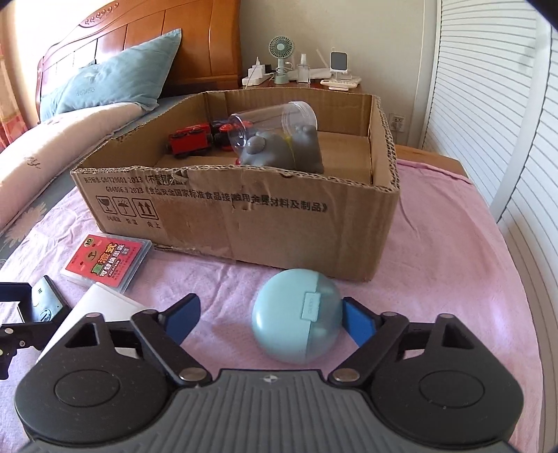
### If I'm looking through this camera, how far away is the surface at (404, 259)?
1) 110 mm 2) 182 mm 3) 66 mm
2

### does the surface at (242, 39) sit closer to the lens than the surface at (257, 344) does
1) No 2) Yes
1

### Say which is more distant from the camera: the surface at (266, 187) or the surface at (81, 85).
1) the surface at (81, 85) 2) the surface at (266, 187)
1

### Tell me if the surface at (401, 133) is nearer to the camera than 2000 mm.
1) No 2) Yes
2

